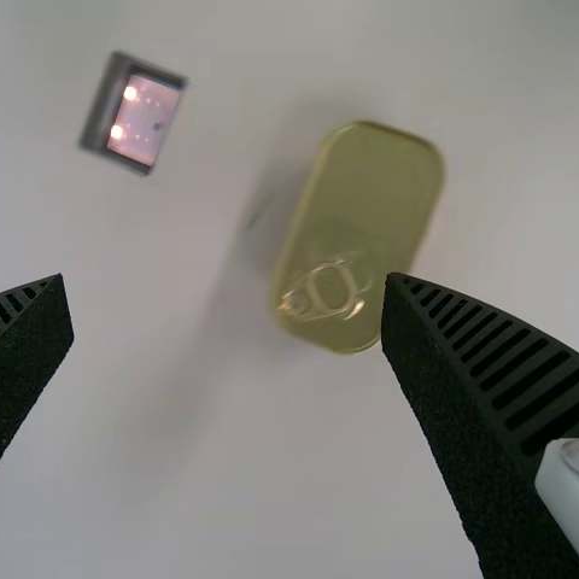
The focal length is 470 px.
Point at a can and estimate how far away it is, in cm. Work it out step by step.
Location: (370, 194)
Endpoints: (309, 340), (398, 130)
Size in the image = sqrt((398 - 309)**2 + (340 - 130)**2) = 228 px
Real size ~ 10.0 cm
Distance from the camera = focal length * real size / size in the image = 470 * 10.0 / 228 = 20.6 cm
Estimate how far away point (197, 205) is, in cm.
27.4
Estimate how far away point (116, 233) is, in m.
0.286
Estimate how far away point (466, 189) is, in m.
0.244
